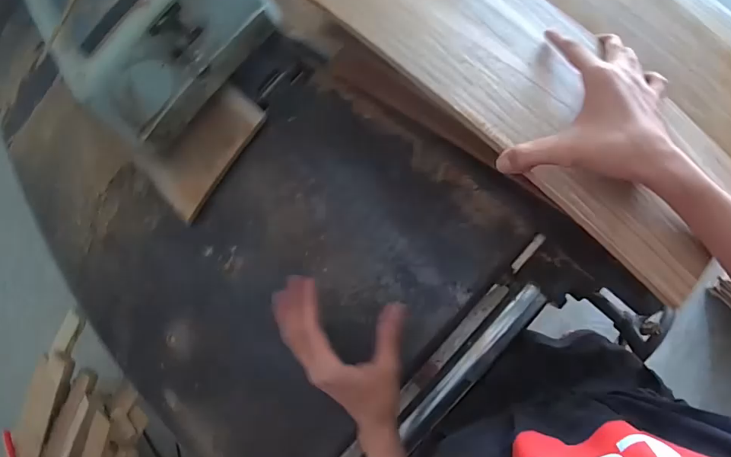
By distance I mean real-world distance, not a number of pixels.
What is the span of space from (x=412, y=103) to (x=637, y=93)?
0.32 meters

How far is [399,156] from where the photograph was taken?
0.59 meters

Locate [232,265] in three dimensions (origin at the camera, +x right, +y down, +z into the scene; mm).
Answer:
(-180, 46, 610)

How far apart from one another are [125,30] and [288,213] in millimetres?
316

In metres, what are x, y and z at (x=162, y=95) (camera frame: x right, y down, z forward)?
(-0.269, -0.168, 0.545)

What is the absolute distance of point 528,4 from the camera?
0.42 metres

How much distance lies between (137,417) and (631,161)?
132.2 cm

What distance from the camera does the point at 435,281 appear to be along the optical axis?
55.5cm

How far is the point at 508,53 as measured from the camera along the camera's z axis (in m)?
0.40

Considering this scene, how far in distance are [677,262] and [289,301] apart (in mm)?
373

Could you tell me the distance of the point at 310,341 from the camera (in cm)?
45.4

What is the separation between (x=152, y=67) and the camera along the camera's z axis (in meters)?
0.50

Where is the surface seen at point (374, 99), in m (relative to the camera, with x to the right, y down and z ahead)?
(0.007, -0.169, 0.606)

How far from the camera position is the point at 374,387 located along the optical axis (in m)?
0.45

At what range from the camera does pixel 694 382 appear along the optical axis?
1.15 metres

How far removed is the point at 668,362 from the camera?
3.771 feet
